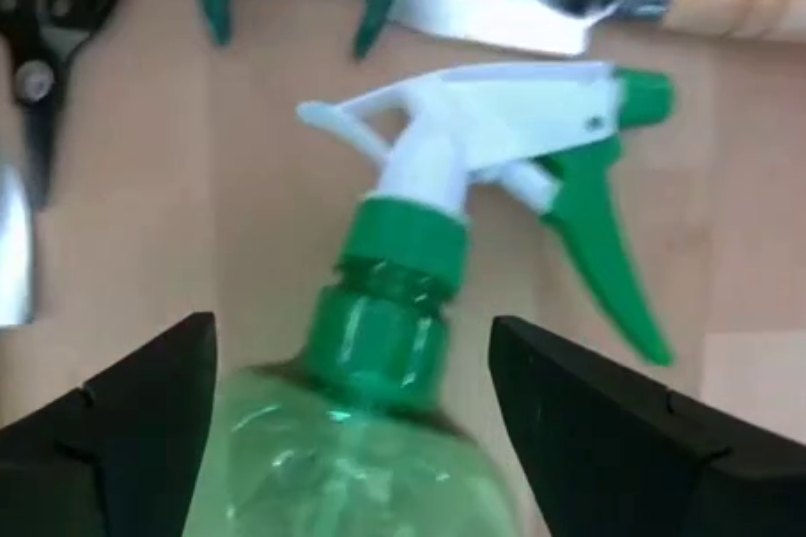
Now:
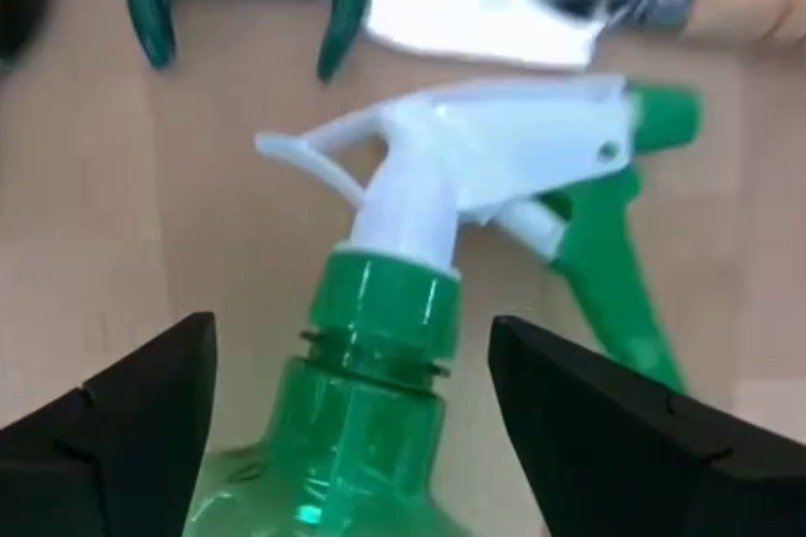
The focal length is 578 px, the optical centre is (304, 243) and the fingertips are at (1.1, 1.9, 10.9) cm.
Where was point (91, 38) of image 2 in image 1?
[162, 20]
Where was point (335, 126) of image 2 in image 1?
[367, 98]
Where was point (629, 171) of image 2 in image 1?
[613, 140]
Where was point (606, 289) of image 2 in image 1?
[592, 240]
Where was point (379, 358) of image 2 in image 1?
[398, 288]
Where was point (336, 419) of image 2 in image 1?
[360, 339]
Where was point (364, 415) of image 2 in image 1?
[383, 335]
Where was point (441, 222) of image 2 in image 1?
[453, 178]
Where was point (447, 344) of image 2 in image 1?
[455, 276]
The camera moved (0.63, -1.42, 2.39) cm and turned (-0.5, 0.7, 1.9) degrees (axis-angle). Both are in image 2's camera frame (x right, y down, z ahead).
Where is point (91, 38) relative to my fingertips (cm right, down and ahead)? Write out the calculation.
Same point in image 1: (162, 20)
Lens distortion: small
Without the rotation = (162, 20) rotated by (0.5, -0.7, -1.9) degrees = (147, 18)
Shift in x = 147 - 91 = 56 px
Pixels from centre = 147 - 304 = -157 px
Depth = (focal length × move right - pixels from centre × move ahead) / shift = (578 × 0.63 - (-157) × 2.39) / 56 = (364.14 - (-375.23)) / 56 = 739.37 / 56 = 13.2 cm
Right of the camera = (x - centre x) × depth / focal length = (91 - 304) × 13.2 / 578 = -4.9 cm
Down from the camera = (y - centre y) × depth / focal length = (38 - 243) × 13.2 / 578 = -4.7 cm
From the fingertips = (right, down, depth) - fingertips = (-4.9, -4.7, 13.2) - (1.1, 1.9, 10.9) = (-6.0, -6.6, 2.3) cm
Between the fingers? no
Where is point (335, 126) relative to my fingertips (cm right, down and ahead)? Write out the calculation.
Same point in image 1: (367, 98)
Lens distortion: small
Without the rotation = (367, 98) rotated by (0.5, -0.7, -1.9) degrees = (355, 91)
Shift in y = 91 - 126 = -35 px
Pixels from centre = 91 - 243 = -152 px
Depth = (focal length × move down - pixels from centre × move ahead) / shift = (578 × (-1.42) - (-152) × 2.39) / (-35) = (-820.76 - (-363.28)) / (-35) = -457.48 / (-35) = 13.1 cm
Right of the camera = (x - centre x) × depth / focal length = (335 - 304) × 13.1 / 578 = 0.7 cm
Down from the camera = (y - centre y) × depth / focal length = (126 - 243) × 13.1 / 578 = -2.7 cm
From the fingertips = (right, down, depth) - fingertips = (0.7, -2.7, 13.1) - (1.1, 1.9, 10.9) = (-0.4, -4.6, 2.2) cm
Between the fingers? no
